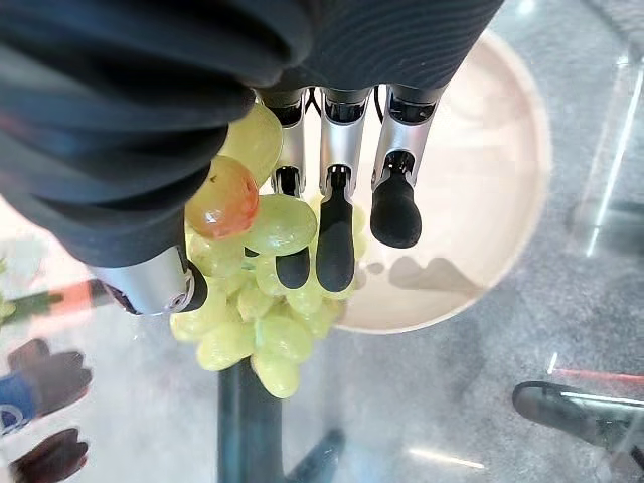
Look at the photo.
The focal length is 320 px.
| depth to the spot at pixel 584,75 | 480 mm |
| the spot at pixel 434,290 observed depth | 196 mm |
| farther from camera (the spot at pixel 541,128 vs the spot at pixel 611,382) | The spot at pixel 611,382 |
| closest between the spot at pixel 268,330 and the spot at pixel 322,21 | The spot at pixel 322,21 |
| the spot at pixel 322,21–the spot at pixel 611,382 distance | 704 mm |
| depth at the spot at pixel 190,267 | 98 mm |
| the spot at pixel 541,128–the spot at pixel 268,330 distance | 172 mm |
